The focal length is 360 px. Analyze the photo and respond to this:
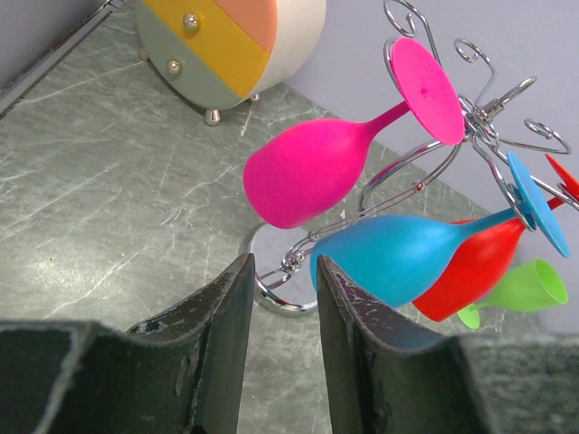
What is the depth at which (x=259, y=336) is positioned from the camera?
0.442 meters

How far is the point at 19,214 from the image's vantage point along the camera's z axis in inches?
14.48

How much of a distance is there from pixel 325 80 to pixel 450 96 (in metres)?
0.558

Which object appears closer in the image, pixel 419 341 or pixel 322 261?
pixel 419 341

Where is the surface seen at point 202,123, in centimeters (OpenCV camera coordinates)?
(-14.1, -15.7, 57.7)

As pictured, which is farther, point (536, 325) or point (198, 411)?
point (536, 325)

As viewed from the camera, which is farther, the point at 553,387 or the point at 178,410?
the point at 178,410

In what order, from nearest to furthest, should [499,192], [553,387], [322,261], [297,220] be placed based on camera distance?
[553,387] < [322,261] < [297,220] < [499,192]

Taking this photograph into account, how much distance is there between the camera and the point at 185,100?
1.912 ft

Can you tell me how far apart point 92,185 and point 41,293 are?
14.1 centimetres

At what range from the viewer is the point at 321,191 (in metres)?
0.280

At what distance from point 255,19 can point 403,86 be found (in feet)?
1.020

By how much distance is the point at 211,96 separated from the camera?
534 millimetres

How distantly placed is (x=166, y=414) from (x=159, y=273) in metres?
0.385

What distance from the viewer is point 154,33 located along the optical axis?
0.516 m

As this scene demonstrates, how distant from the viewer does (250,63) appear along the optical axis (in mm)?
473

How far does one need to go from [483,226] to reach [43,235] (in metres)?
0.415

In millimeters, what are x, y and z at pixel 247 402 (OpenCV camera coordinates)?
(-46, 206, 395)

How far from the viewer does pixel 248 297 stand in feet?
0.434

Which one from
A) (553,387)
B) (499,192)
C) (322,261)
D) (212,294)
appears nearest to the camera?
(553,387)

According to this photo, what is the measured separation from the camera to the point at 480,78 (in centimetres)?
70.0

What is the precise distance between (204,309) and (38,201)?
0.393 meters

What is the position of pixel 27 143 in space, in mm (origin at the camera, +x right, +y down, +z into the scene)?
(-306, -89, 410)
